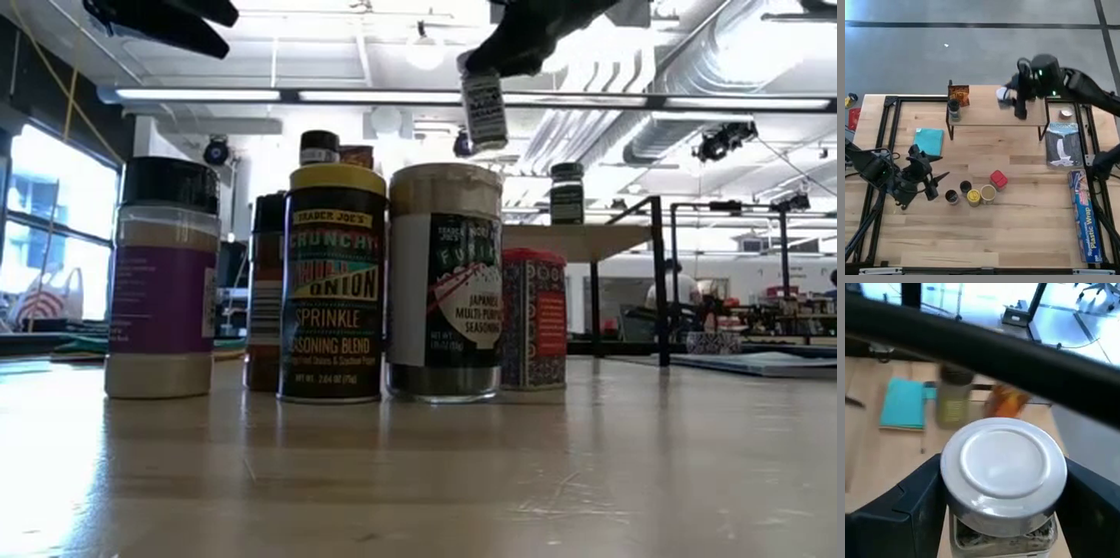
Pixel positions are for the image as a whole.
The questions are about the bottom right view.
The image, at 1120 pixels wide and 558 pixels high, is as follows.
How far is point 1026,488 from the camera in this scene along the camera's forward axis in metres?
0.081

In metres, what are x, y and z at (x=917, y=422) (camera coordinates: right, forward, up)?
(-0.130, 0.490, -0.004)

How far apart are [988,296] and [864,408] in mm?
2480

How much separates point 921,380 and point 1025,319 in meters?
2.127

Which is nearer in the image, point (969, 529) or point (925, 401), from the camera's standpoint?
point (969, 529)

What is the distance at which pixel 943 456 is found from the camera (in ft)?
0.295

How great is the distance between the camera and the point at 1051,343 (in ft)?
7.766

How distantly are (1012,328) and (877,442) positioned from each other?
215.9cm

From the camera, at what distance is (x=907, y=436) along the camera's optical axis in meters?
0.484

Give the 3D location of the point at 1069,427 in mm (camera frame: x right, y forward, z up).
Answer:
(601, 1738, -50)

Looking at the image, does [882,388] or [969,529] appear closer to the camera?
[969,529]

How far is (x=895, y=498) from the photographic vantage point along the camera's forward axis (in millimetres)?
65

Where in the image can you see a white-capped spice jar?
[1003,473]

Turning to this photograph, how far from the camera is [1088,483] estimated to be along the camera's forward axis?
0.249 feet

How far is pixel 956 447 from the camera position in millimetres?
92

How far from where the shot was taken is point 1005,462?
0.290ft

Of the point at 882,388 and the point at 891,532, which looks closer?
the point at 891,532

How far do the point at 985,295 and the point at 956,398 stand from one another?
2647 mm
